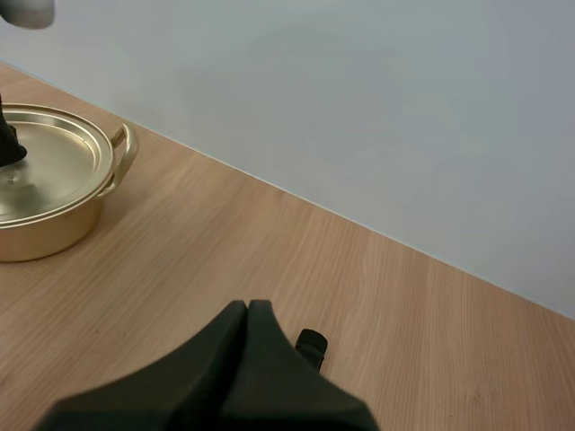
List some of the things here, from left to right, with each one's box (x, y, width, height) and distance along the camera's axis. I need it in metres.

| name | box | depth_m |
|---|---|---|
| gold metal pot | [0, 104, 138, 158] | 0.286 |
| black cylindrical object | [296, 329, 32, 43] | 0.311 |

